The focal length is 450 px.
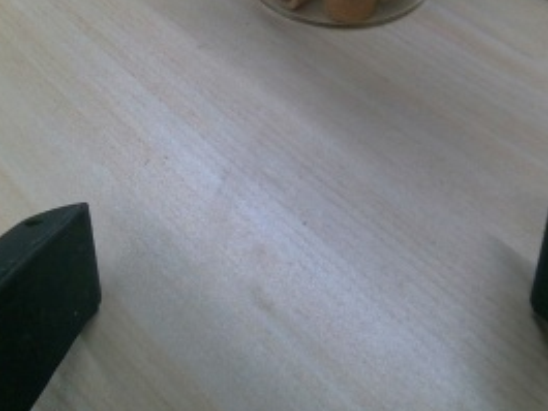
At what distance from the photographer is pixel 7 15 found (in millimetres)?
134

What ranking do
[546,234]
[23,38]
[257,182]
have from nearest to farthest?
[546,234]
[257,182]
[23,38]

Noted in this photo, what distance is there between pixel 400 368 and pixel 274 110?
0.227ft

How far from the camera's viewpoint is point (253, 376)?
0.298 ft

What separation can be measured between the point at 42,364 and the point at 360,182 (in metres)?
0.076

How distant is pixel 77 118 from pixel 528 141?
0.117 m

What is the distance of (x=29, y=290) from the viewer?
0.208ft

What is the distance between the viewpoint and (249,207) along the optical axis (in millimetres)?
106

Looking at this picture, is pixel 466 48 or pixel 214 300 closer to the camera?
pixel 214 300

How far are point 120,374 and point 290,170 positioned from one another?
0.059 metres

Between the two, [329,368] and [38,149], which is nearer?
[329,368]

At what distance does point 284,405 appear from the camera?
89 mm

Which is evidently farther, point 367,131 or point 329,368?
point 367,131

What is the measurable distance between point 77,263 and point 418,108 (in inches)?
3.58

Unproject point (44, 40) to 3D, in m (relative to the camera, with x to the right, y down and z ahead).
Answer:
(-0.067, -0.048, 0.129)

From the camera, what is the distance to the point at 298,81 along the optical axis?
0.123 metres

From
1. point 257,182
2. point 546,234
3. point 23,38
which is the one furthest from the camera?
point 23,38

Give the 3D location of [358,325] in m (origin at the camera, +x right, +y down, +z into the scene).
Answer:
(0.018, 0.025, 0.095)

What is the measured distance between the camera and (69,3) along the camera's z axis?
0.136m

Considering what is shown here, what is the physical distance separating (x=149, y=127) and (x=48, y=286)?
59mm

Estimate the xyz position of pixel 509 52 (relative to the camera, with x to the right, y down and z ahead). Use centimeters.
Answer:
(6.8, -4.4, 12.7)

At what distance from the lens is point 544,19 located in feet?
0.436

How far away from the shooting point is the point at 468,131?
0.116 meters
